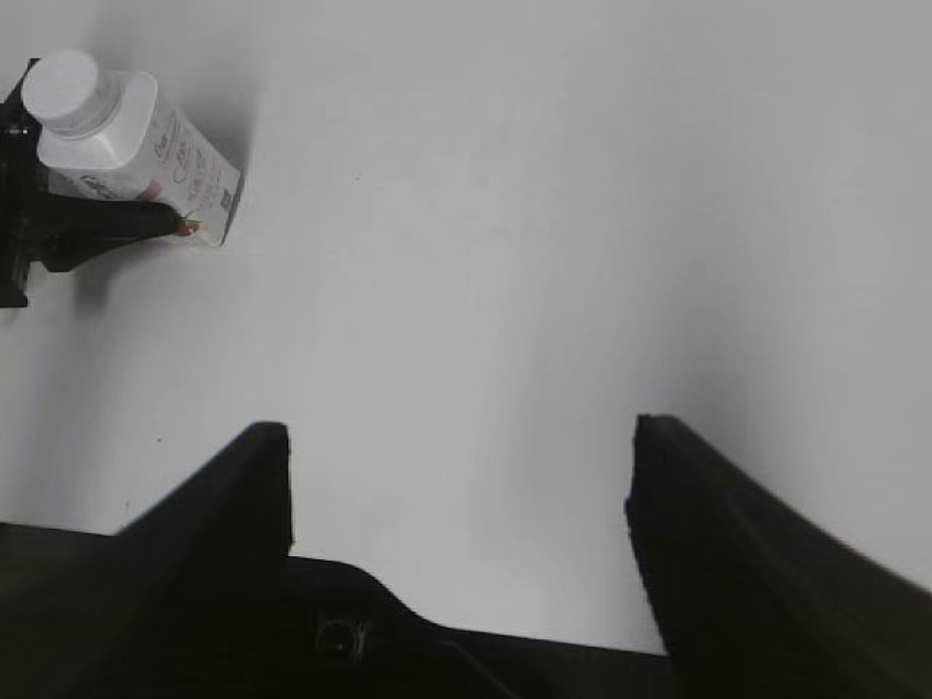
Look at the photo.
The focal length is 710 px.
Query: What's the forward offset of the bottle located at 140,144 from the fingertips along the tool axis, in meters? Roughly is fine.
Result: 0.27 m.
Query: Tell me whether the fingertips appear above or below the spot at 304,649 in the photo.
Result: Above.
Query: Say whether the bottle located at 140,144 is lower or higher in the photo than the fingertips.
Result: Higher.
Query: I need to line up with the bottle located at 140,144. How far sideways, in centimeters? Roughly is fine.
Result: 16 cm to the left.
